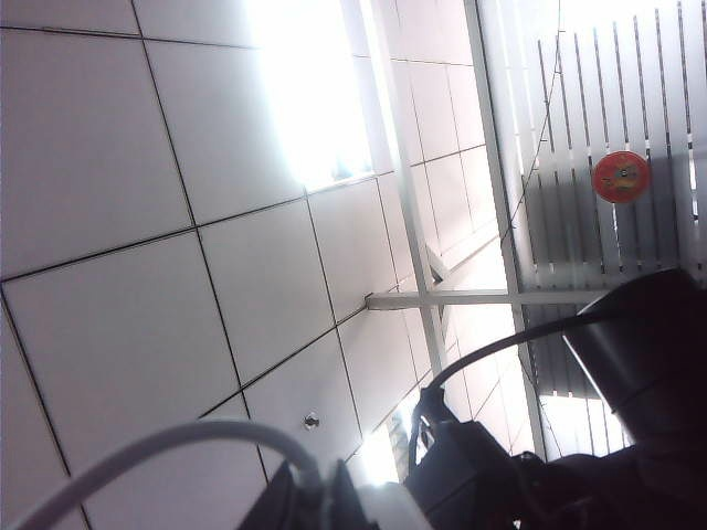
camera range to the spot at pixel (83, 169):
130 cm
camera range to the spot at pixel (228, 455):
161 cm
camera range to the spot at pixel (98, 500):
129 cm
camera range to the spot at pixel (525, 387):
201 cm
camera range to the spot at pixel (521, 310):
193 cm
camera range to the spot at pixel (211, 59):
166 cm
